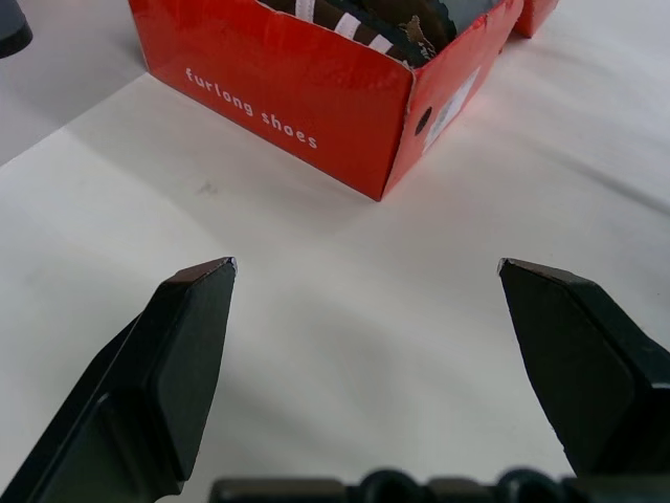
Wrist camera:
how far away is the spot at (398, 171) from the camera in this shot
1: 842 millimetres 2: 340 millimetres 3: 216 millimetres 4: 535 millimetres
Answer:
3
how far away is the spot at (208, 330) from the camera in this shot
1: 18 millimetres 2: 39 millimetres 3: 82 millimetres
Answer:
3
how far away is the spot at (150, 228) from the camera in this shot
1: 310 millimetres 2: 193 millimetres
Answer:
2
how far away is the spot at (313, 460) from the camera in this shot
1: 71 millimetres 2: 134 millimetres
Answer:
2
how far away is the spot at (285, 129) from the camera in this shot
1: 227 millimetres 2: 156 millimetres
Answer:
1
how far away is the spot at (425, 15) from the camera in this shot
1: 31 millimetres 2: 121 millimetres 3: 239 millimetres 4: 61 millimetres
Answer:
3
At what distance from the camera does the spot at (376, 221) appear?
1: 302 millimetres 2: 208 millimetres
Answer:
2
Say how far the spot at (425, 15) is from the spot at (150, 228).
1: 110 millimetres 2: 195 millimetres
Answer:
2
